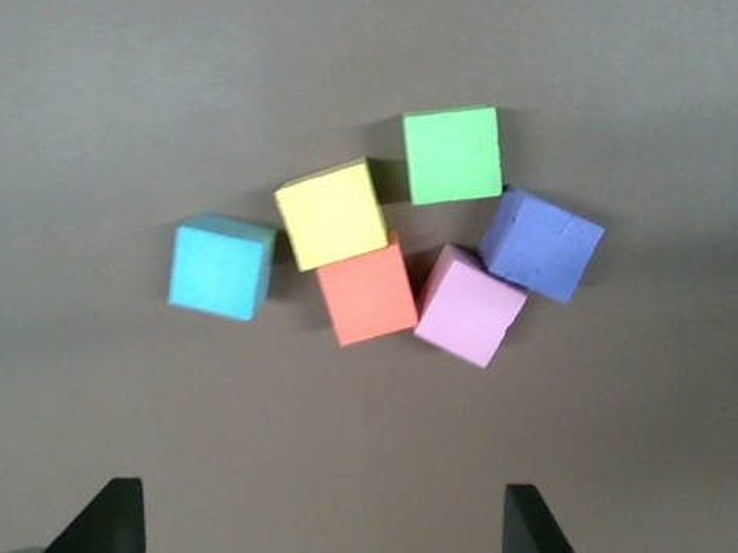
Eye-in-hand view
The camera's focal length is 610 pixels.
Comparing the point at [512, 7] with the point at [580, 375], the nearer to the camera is the point at [512, 7].
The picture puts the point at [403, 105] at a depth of 0.465m.
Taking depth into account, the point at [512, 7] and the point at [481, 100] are 0.068m apart.
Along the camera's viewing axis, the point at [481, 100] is 0.463m out.
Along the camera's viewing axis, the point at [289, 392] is 0.529m out.
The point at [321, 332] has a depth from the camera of 0.515m.
